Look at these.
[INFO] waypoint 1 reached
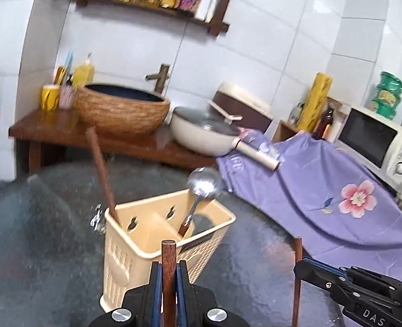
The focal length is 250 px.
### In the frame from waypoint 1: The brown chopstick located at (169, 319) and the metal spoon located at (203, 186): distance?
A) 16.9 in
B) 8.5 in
B)

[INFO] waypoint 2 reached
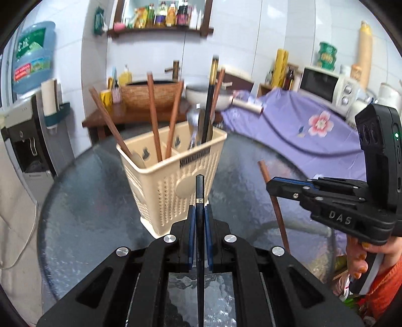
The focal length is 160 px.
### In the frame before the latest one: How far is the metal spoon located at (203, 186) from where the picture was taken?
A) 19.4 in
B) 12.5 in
B)

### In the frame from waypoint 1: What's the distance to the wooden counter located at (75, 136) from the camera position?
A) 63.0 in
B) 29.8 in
B)

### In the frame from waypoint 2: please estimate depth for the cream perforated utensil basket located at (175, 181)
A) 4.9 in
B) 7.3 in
B)

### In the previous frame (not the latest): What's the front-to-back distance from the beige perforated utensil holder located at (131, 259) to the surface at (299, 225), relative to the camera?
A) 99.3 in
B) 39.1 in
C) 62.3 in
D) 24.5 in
D)

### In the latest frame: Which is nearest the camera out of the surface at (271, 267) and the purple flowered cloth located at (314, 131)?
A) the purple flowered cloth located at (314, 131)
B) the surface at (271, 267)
B)

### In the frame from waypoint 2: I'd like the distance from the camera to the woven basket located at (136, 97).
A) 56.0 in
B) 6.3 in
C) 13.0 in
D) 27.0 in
D)

